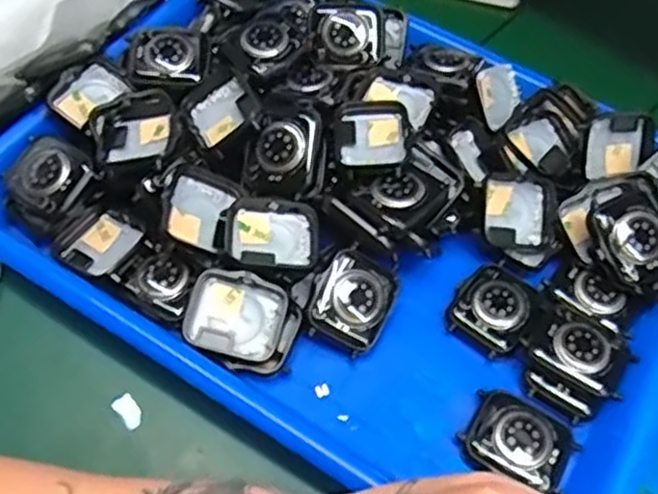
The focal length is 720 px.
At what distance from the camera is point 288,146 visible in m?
0.351

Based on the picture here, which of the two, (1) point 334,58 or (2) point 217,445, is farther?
(1) point 334,58

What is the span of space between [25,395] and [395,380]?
0.551 ft

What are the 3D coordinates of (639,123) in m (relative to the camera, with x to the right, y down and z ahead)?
(0.163, -0.065, 0.377)

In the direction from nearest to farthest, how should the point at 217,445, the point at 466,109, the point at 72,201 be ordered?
the point at 217,445 < the point at 72,201 < the point at 466,109

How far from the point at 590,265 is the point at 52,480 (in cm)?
25.6

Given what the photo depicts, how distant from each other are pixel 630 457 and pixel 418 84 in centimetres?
20.8

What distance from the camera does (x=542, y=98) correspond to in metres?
0.389

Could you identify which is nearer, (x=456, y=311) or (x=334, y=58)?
(x=456, y=311)

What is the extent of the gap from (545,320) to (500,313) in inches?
0.84

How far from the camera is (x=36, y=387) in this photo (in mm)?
332

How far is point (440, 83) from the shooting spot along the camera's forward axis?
1.252 ft

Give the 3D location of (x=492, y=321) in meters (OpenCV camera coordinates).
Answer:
(0.078, 0.035, 0.340)

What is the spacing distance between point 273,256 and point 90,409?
10.7cm

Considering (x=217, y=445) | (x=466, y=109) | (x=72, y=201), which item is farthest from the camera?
(x=466, y=109)

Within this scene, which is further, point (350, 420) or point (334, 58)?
point (334, 58)

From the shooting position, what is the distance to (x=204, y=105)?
1.233 feet

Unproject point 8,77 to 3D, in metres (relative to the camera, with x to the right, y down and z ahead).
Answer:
(-0.164, -0.087, 0.375)

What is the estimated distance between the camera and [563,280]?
0.355 metres

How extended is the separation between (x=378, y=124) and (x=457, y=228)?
0.066 m

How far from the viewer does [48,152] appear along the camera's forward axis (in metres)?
0.363

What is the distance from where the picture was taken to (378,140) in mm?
365

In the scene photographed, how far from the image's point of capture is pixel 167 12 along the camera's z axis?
42.3 cm
